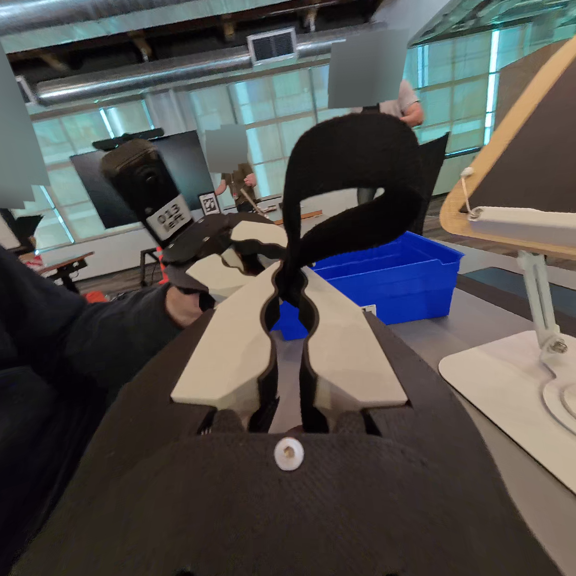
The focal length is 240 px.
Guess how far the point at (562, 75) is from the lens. Seen from the camera, the point at (562, 75) lies at a depth of 8.8 inches.
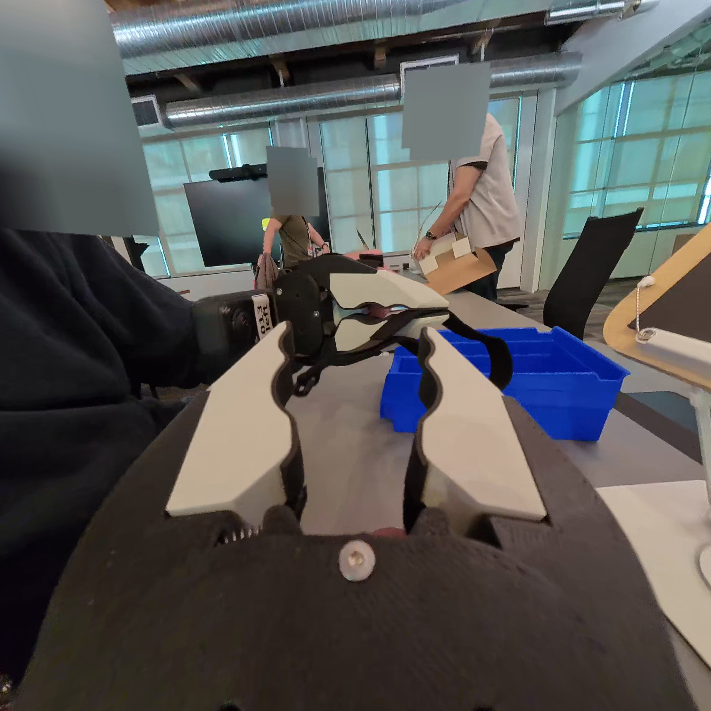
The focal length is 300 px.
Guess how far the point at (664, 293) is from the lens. Seen from the camera, the point at (664, 293) lies at a depth of 10.3 inches.
